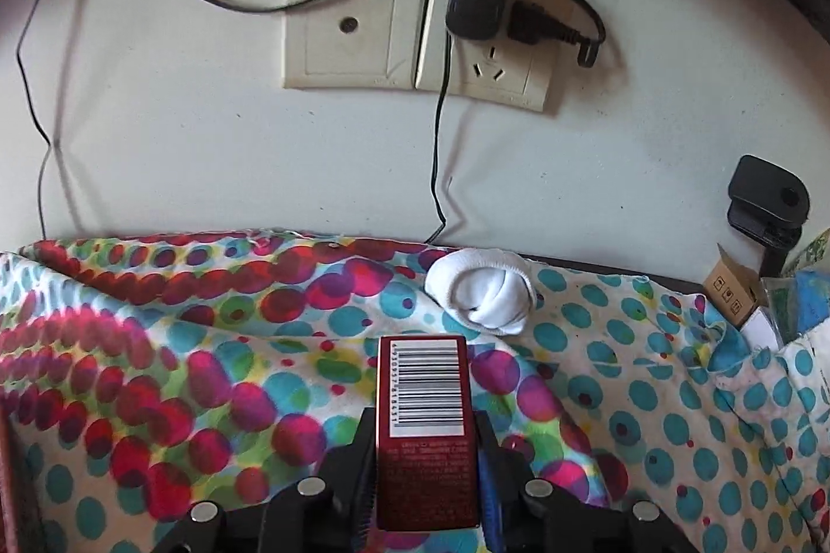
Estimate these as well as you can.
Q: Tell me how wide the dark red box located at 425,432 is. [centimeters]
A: about 2.8 centimeters
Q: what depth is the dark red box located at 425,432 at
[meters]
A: about 0.099 meters
